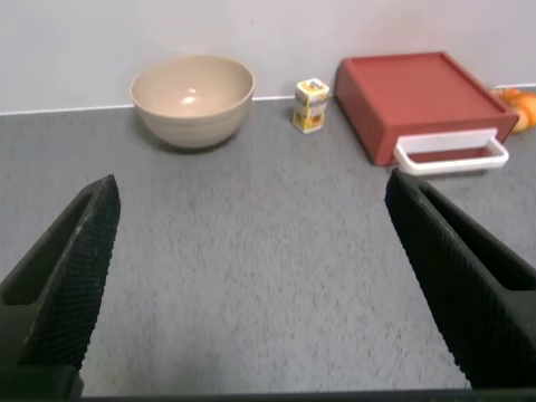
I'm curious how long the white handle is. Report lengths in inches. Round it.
6 inches
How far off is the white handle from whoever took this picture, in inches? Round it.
21 inches
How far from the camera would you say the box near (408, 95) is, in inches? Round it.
22 inches
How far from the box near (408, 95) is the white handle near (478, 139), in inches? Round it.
5 inches
